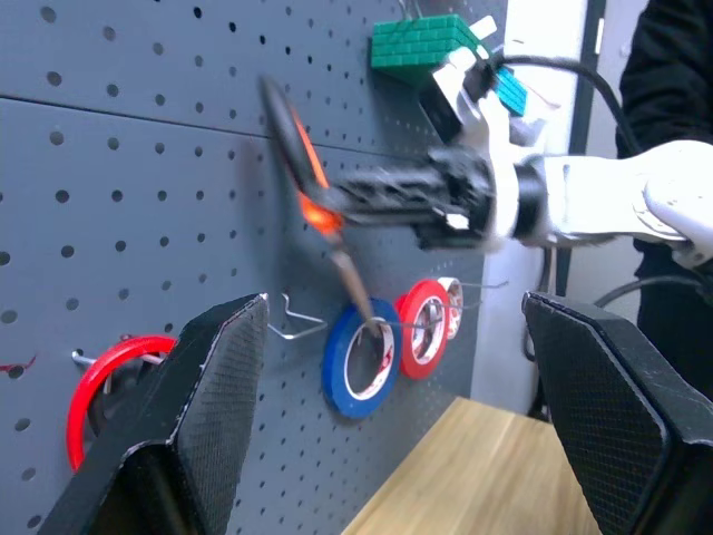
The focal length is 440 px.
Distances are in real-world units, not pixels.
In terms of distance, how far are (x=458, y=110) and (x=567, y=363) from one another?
9.12 inches

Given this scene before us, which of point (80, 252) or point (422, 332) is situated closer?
point (80, 252)

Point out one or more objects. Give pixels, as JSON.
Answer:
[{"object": "bare hook", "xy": [290, 336]}]

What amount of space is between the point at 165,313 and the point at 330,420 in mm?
206

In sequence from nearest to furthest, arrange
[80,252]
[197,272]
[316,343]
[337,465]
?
[80,252] < [197,272] < [316,343] < [337,465]

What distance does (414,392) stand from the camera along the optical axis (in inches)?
22.08

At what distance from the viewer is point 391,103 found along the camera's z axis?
0.40 meters

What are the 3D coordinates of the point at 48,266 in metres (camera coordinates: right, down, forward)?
(-0.131, -0.002, 0.186)

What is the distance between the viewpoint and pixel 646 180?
0.892 ft

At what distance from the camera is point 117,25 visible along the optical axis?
193mm

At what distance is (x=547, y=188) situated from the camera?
0.27 meters

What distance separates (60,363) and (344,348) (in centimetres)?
21.1

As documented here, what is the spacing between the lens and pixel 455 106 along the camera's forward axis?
28.0cm

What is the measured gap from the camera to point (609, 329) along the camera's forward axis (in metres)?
0.08

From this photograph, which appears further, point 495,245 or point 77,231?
point 495,245

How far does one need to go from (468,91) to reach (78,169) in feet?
0.73

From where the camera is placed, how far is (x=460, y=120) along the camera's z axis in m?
0.28

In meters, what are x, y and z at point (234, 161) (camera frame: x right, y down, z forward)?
(-0.072, -0.065, 0.260)
